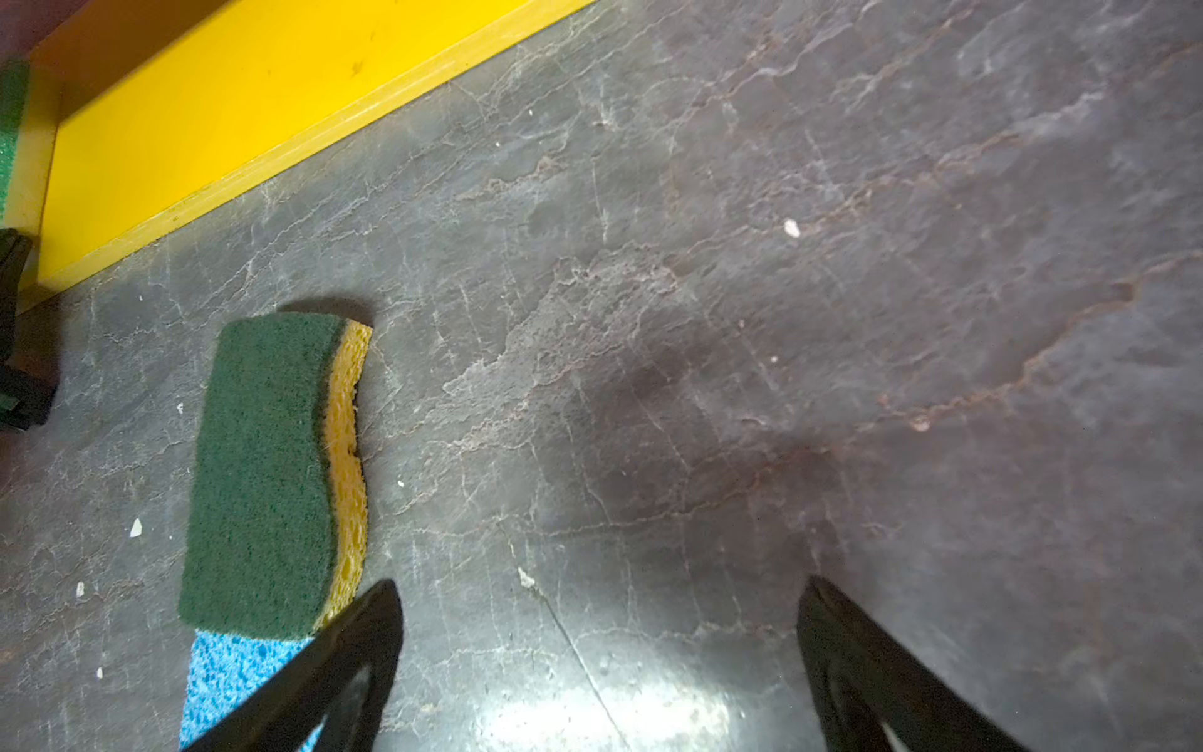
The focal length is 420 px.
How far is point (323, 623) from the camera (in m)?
0.154
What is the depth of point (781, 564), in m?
0.121
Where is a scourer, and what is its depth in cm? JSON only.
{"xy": [277, 521], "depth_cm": 15.2}
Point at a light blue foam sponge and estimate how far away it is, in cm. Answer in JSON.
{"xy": [235, 664], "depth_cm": 15.8}
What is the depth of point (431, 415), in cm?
16.7
